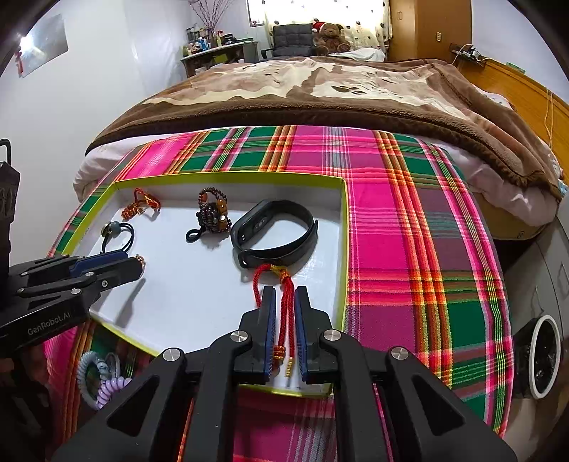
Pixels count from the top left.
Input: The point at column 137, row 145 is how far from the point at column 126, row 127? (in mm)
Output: about 132 millimetres
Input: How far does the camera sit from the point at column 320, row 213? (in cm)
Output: about 17.9 centimetres
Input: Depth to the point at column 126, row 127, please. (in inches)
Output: about 18.8 inches
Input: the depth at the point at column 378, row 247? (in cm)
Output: about 15.8 centimetres
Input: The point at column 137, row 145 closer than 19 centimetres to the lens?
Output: no
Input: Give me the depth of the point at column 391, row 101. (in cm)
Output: about 49.7 centimetres
